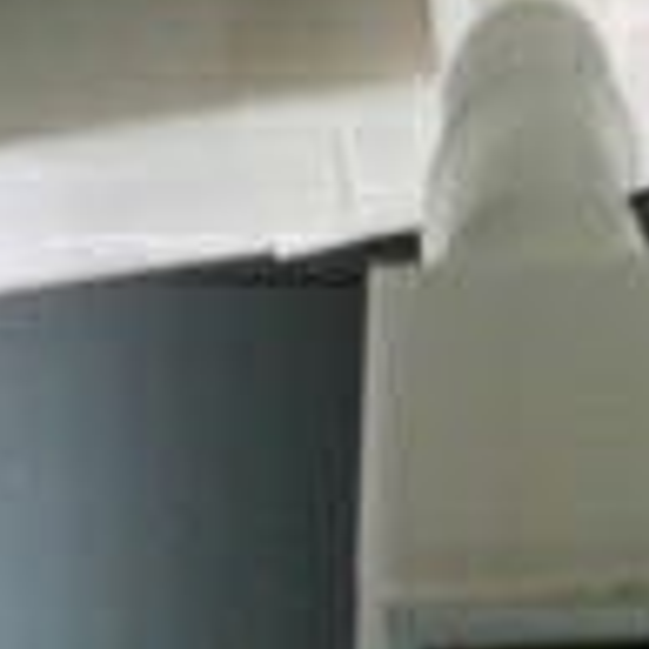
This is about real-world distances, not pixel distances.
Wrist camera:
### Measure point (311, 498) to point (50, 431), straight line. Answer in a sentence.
It's about 66 millimeters.

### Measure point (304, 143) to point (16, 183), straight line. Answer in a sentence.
It's about 51 millimeters.

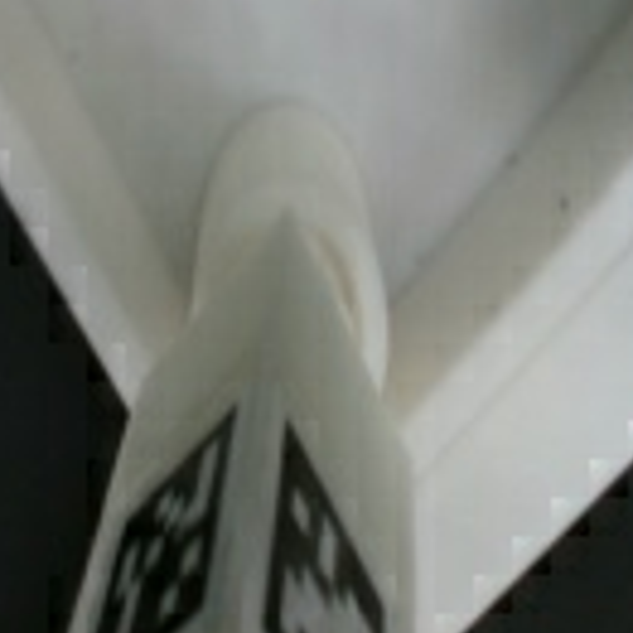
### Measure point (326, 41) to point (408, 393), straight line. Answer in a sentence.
It's about 39 millimeters.

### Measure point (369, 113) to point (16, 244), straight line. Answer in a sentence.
It's about 70 millimeters.

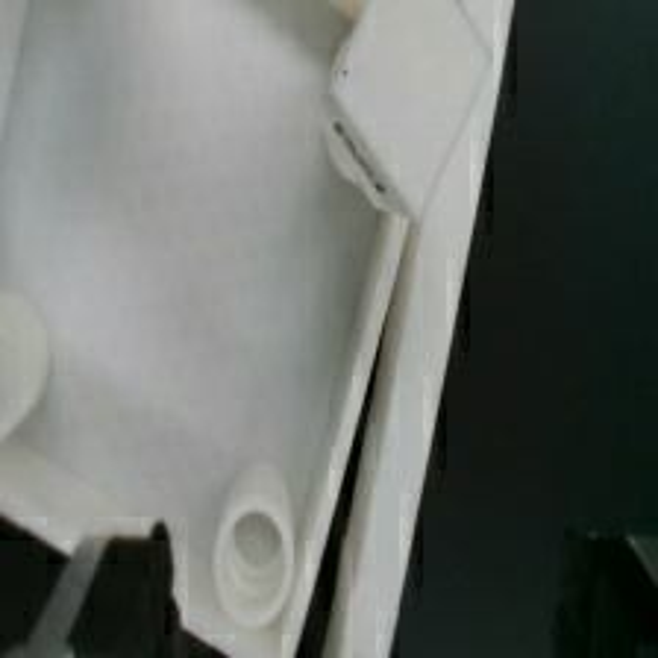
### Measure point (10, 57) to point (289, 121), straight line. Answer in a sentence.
It's about 114 millimeters.

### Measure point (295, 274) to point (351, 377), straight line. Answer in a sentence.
It's about 39 millimeters.

